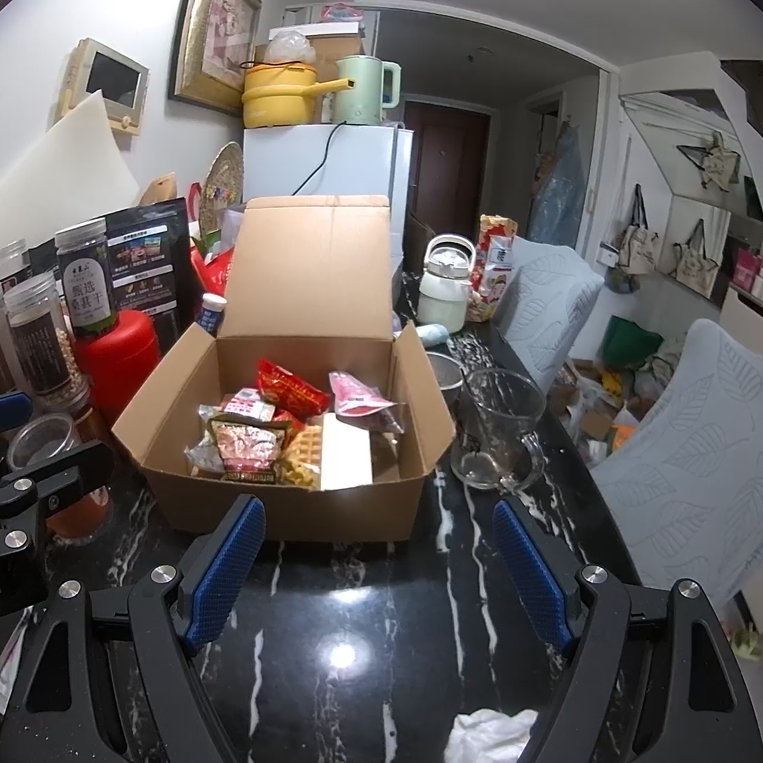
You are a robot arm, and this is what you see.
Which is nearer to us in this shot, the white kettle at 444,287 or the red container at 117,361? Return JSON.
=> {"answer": "red container"}
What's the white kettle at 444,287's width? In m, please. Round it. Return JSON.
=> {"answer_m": 0.09}
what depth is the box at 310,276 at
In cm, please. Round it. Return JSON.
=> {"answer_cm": 46}
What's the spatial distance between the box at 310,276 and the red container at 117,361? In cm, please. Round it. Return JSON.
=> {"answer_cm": 27}
